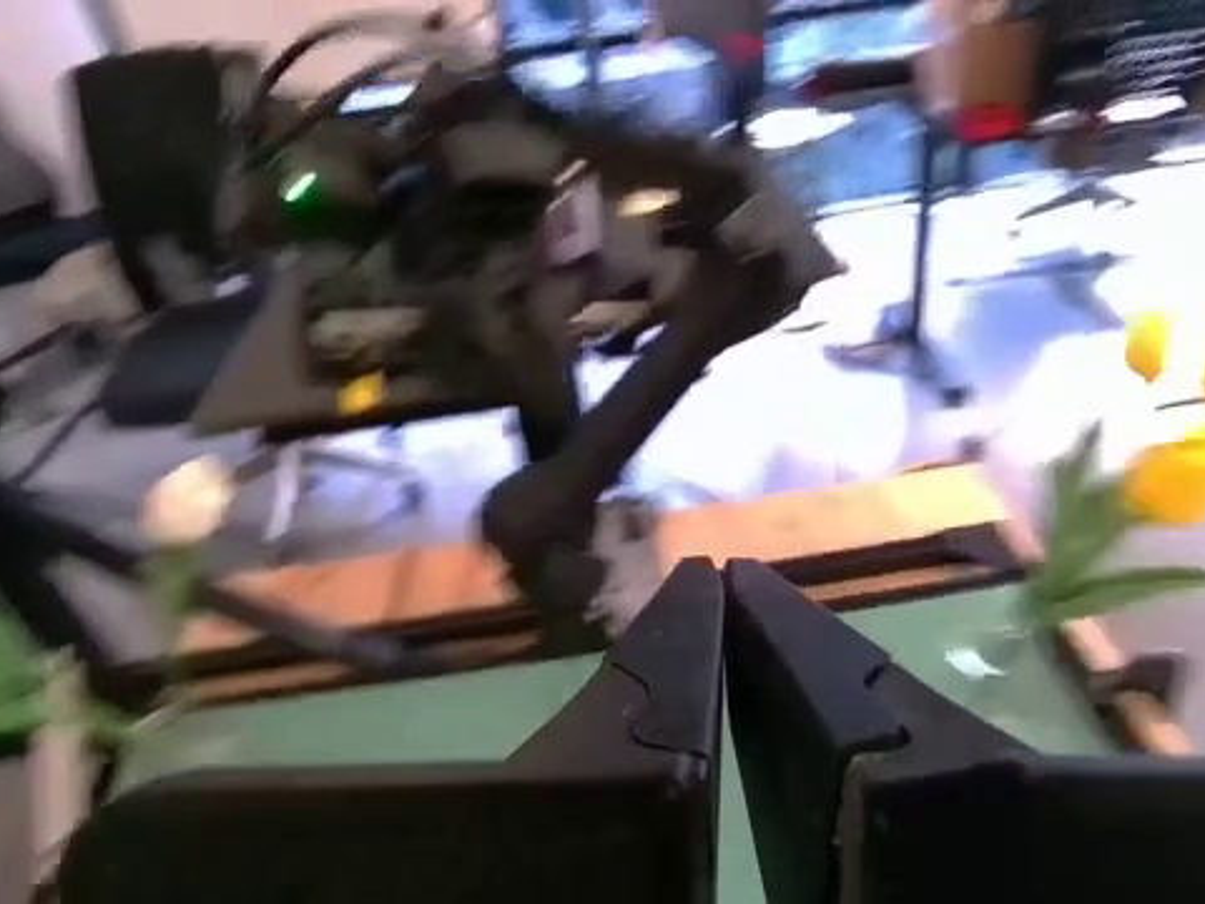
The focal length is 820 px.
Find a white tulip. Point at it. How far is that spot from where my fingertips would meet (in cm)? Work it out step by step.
Where the fingertips would meet: at (738, 593), depth ≈ 10.9 cm
White tulip: at (187, 500), depth ≈ 39.5 cm
Ahead = object depth − fingertip depth = 39.5 − 10.9 = 28.6 cm
Right of the fingertips ≈ -24.0 cm
Down from the fingertips ≈ 0.5 cm
Distance = √(ahead² + right² + down²) = √(28.6² + (-24.0)² + 0.5²) = 37.3 cm
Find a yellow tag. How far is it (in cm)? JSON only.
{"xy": [360, 392], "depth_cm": 39.1}
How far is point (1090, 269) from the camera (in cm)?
298.5
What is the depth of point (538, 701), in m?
0.624
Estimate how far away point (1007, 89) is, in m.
1.966
